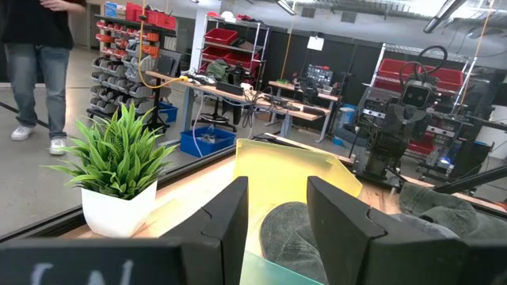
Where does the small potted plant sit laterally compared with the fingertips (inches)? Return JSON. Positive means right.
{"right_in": -6.7}
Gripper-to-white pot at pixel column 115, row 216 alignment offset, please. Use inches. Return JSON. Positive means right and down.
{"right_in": -7.3, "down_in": 5.4}
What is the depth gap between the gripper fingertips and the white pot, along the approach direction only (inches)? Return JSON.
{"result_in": 6.8}
